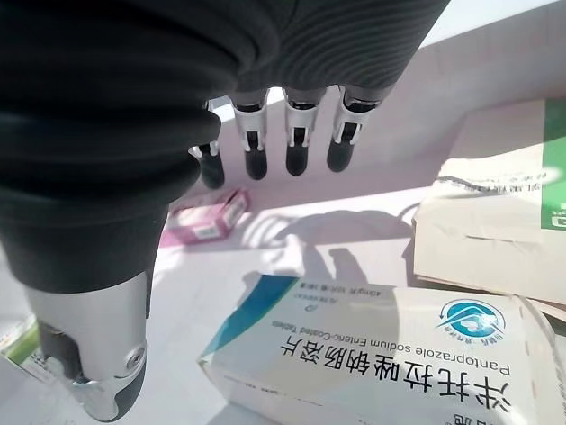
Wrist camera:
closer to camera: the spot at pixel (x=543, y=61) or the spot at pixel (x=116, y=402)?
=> The spot at pixel (x=116, y=402), it seems.
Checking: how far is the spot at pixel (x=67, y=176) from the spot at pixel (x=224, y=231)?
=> Close to 8.1 inches.
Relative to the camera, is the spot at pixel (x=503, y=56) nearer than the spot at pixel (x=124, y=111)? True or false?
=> false
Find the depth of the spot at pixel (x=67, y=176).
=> Somewhere near 1.5 inches.
